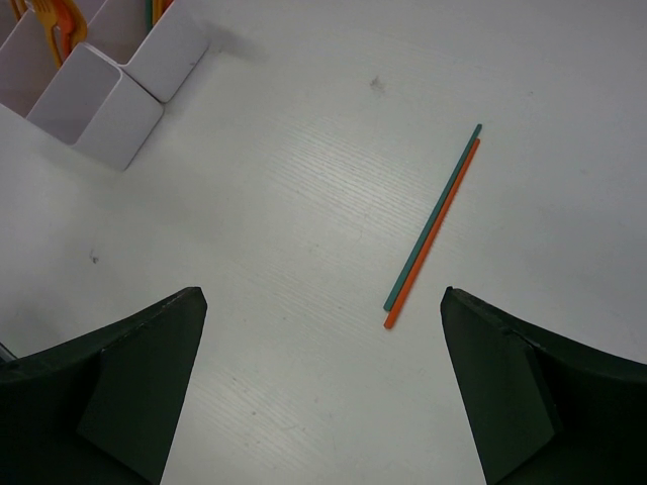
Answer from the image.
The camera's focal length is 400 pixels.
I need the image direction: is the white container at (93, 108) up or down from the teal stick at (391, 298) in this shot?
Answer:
up
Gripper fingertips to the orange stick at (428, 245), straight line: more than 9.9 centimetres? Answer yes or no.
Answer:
Yes.
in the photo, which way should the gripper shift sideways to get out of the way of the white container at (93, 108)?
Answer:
right
